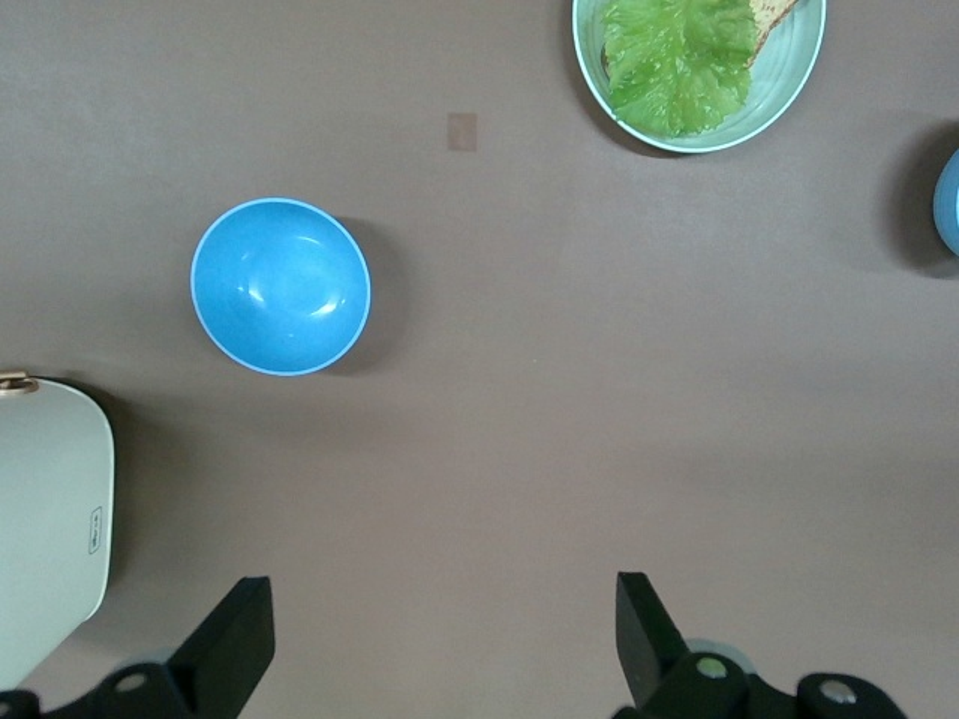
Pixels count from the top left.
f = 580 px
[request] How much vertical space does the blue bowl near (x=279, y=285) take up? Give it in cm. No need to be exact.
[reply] approximately 5 cm
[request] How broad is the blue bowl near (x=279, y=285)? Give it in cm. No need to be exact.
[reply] approximately 14 cm
